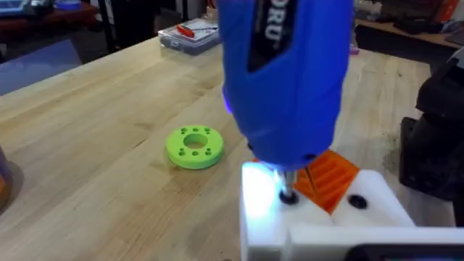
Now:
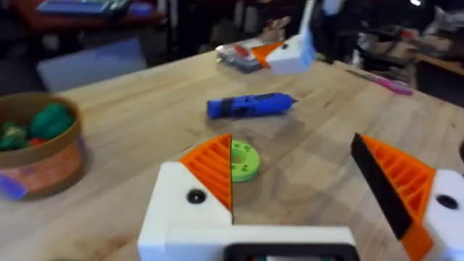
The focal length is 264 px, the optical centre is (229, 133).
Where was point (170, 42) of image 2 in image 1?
[110, 42]
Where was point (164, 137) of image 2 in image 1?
[110, 136]
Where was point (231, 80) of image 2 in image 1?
[178, 65]
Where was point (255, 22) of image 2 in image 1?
[197, 8]
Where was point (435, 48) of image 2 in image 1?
[370, 12]
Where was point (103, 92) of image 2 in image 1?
[27, 99]
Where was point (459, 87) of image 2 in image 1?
[396, 43]
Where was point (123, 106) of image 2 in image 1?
[55, 111]
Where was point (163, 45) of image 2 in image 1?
[103, 46]
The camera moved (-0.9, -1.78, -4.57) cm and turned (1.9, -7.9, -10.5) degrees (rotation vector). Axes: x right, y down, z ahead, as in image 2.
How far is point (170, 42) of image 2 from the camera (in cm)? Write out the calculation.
Match in image 1: (110, 42)
Lens distortion: small
Corrected for the turn = (110, 42) rotated by (-1.9, 7.9, 10.5) degrees = (169, 40)
Disparity in y = 40 - 42 = -2 px, too small to triangulate
Depth ~ 284.2 cm
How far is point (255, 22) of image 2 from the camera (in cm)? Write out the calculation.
Match in image 1: (197, 8)
Lens distortion: small
Corrected for the turn = (197, 8) rotated by (-1.9, 7.9, 10.5) degrees = (256, 18)
Disparity in y = 18 - 22 = -4 px, too small to triangulate
Depth ~ 301.5 cm
